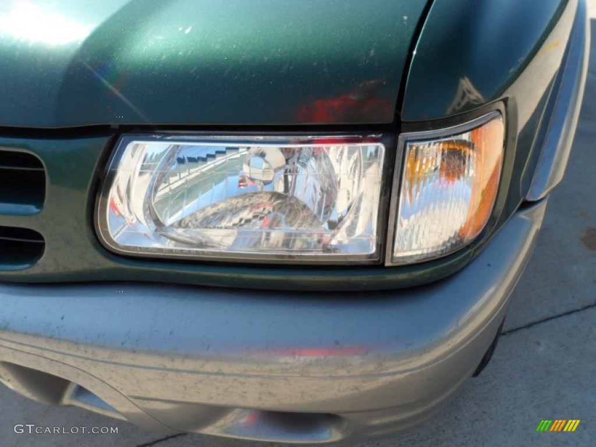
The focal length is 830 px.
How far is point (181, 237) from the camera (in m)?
1.135
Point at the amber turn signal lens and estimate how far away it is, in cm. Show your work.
Location: (447, 188)
Edge pixels: (403, 263), (495, 112)
Size in pixels = sqrt((495 - 403)^2 + (263 - 112)^2) = 177 px
True size ≈ 23.2 cm
Depth = focal length * true size / size in pixels = 830 * 23.2 / 177 = 108.8 cm
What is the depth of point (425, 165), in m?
1.073
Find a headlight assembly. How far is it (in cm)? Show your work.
Location: (302, 195)
Edge pixels: (100, 204), (496, 190)
Size in pixels = sqrt((496 - 100)^2 + (204 - 190)^2) = 396 px
True size ≈ 52.5 cm
Depth = focal length * true size / size in pixels = 830 * 52.5 / 396 = 110.0 cm
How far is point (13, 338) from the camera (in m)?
1.194
